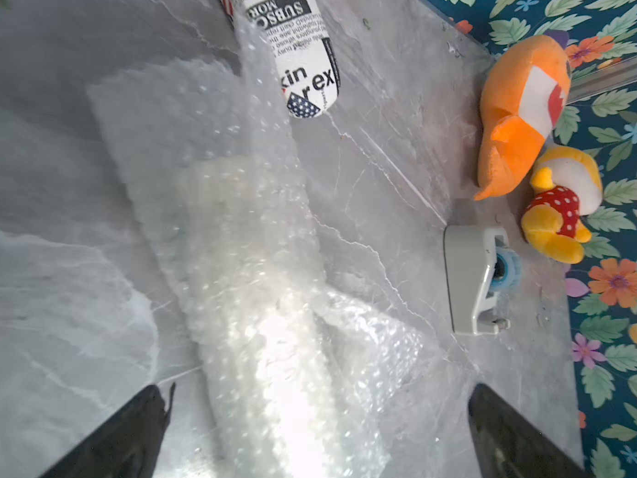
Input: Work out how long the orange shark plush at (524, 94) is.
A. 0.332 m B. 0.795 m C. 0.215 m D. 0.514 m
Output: C.
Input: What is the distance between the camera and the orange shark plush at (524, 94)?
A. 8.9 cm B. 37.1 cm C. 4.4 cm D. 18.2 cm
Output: B.
